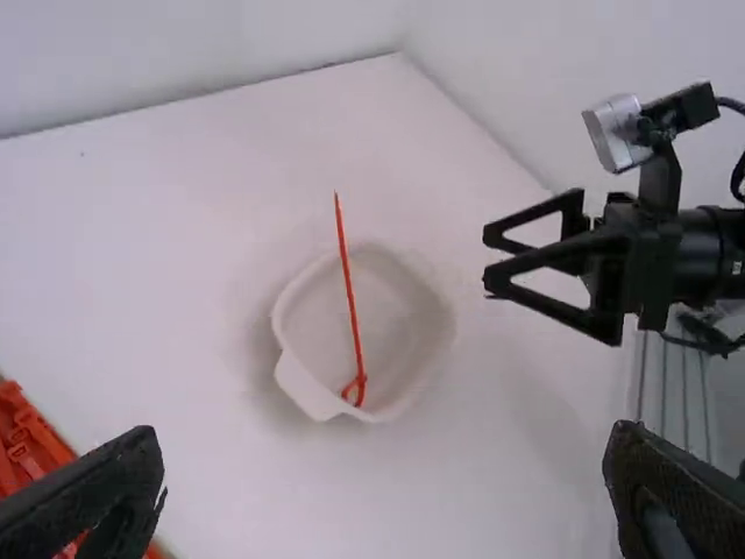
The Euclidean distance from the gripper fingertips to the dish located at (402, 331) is 38.0 cm.
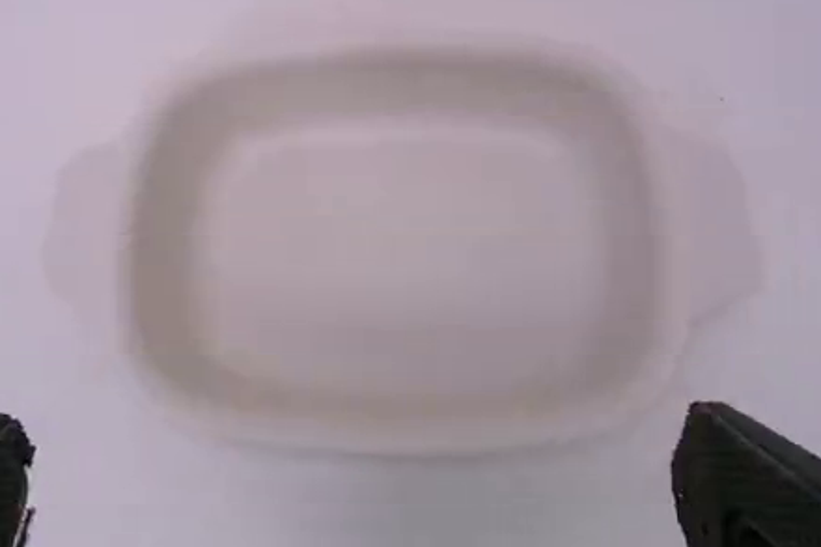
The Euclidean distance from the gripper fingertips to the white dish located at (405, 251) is 18.5 cm.
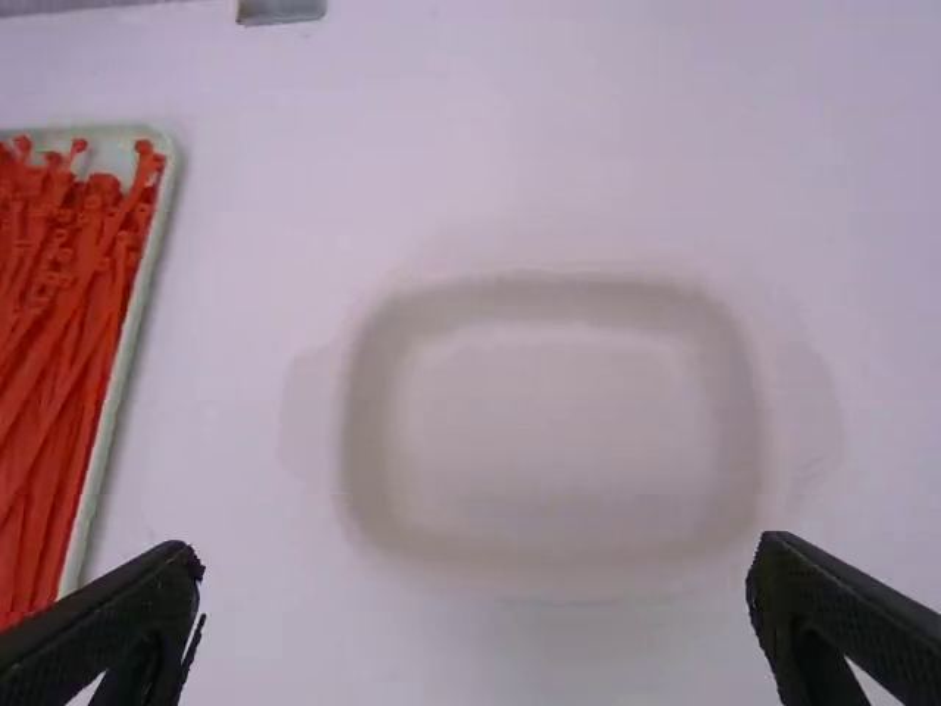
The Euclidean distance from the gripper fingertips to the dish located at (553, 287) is 19.9 cm.
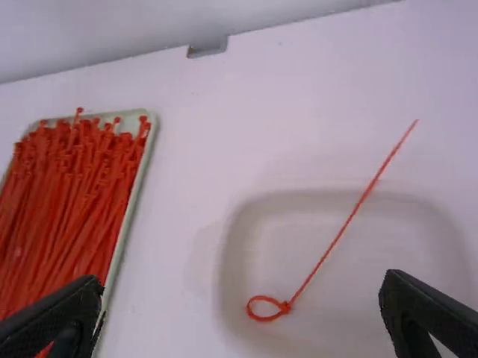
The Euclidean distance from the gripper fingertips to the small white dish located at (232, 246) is 16.7 cm.
